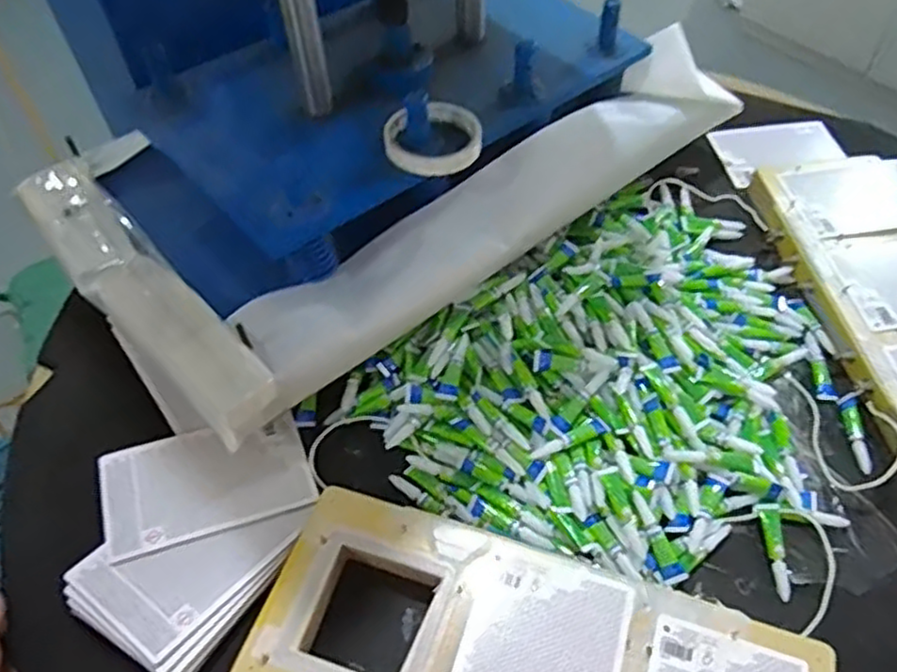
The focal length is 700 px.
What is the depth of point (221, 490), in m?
0.617
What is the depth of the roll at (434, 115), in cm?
65.6
